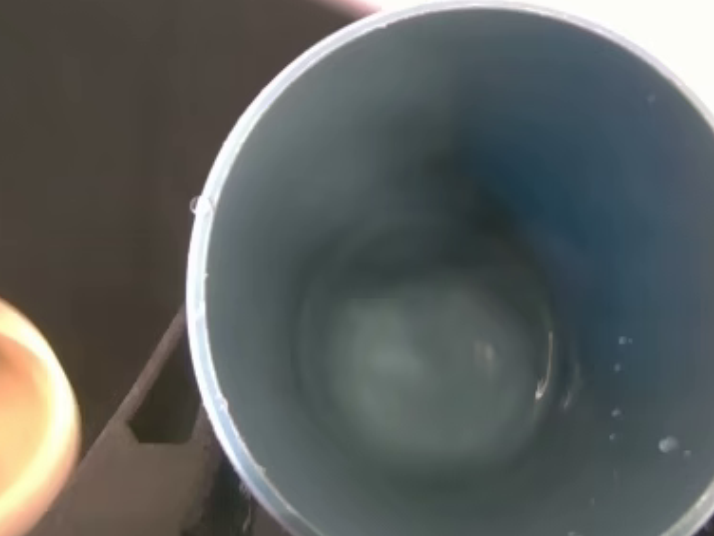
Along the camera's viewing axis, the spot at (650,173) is 83 millimetres out.
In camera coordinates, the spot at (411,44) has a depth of 78 millimetres.
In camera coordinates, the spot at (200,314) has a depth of 67 millimetres.
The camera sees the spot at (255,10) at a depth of 374 millimetres.
